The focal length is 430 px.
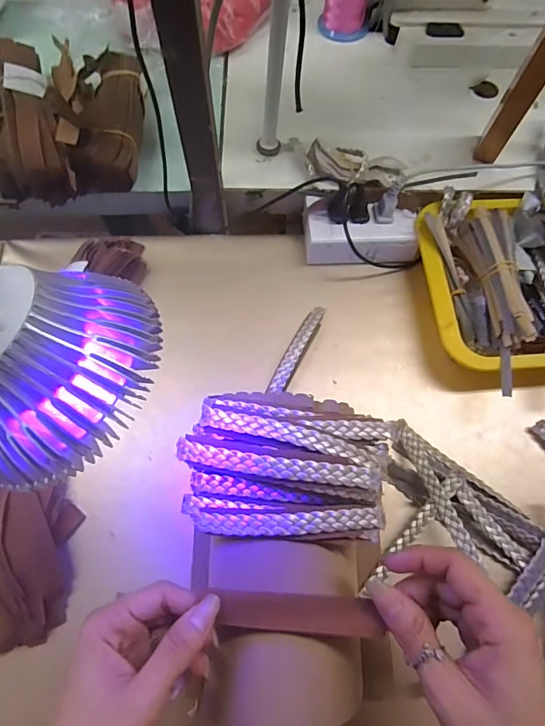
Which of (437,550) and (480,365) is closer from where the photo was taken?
(437,550)

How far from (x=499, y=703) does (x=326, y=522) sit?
0.385ft

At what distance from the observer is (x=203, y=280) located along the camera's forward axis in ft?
1.552

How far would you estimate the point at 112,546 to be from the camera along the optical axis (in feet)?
1.228

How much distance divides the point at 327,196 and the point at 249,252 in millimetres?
103

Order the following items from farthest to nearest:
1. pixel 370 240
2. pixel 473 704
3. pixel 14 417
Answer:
pixel 370 240, pixel 473 704, pixel 14 417

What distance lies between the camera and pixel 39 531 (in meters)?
0.360

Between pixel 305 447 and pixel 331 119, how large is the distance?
1.424 feet

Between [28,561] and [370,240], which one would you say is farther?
[370,240]

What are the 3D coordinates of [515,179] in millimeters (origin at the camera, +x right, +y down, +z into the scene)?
(277, -209, 492)

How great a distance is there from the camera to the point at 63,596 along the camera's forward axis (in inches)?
13.98

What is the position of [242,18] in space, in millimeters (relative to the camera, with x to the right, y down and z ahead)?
(-39, -442, 552)

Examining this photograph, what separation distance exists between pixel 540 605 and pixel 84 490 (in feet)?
1.319

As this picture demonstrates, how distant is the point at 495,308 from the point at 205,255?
0.307m

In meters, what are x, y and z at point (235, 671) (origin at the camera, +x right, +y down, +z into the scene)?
(-0.022, 0.184, 0.256)

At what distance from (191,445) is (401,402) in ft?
0.761

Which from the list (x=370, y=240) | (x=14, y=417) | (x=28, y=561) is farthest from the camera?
(x=370, y=240)

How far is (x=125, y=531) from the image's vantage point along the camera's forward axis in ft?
1.245

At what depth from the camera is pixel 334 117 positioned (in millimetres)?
527

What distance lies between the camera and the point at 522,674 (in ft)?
0.680

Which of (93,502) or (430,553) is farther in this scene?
(93,502)

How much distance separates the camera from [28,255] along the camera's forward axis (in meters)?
0.493

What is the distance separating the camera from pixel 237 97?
0.542 meters
